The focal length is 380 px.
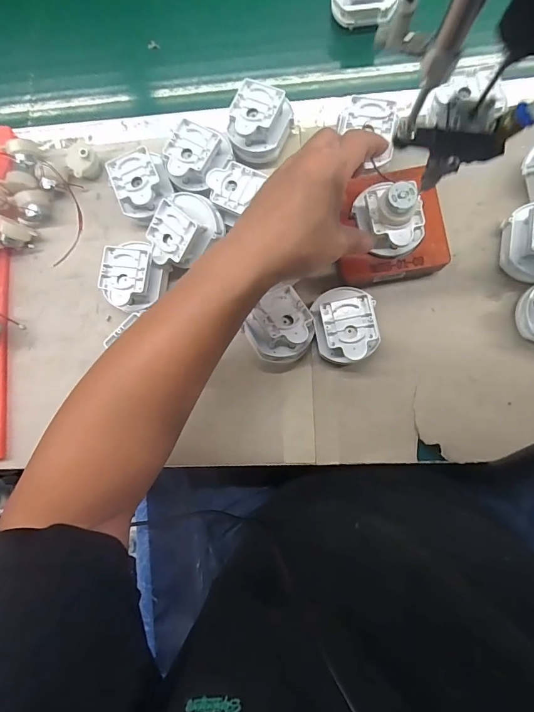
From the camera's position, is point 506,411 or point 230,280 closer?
point 230,280

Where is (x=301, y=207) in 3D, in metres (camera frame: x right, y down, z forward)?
(0.022, -0.097, 0.248)

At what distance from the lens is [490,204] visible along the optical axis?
0.38 metres

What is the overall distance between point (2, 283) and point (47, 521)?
300 mm

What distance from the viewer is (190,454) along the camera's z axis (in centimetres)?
36.2

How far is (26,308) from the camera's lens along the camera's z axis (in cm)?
41.5

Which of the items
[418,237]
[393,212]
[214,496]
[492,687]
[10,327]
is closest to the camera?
[492,687]

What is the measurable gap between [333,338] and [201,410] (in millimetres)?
144

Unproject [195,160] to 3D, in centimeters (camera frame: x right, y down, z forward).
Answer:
(-6.8, -18.8, 36.5)

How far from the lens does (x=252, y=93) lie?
1.205 ft

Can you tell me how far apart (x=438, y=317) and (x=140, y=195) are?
312 millimetres

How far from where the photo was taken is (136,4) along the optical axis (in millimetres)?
659

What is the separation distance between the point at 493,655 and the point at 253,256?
0.26 m

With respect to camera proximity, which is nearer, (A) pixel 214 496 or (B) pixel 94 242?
(B) pixel 94 242

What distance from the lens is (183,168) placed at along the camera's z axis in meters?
0.36

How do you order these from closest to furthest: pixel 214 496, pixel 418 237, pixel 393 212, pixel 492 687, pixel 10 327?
pixel 492 687
pixel 393 212
pixel 418 237
pixel 10 327
pixel 214 496

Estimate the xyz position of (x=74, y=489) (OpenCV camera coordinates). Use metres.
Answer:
(-0.119, 0.083, 0.235)

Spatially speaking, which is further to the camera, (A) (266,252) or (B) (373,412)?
(B) (373,412)

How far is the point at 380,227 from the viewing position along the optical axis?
0.33m

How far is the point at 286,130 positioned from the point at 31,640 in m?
0.45

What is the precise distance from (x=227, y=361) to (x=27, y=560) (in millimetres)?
217

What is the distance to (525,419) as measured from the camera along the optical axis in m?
0.35

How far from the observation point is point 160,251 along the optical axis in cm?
36.7
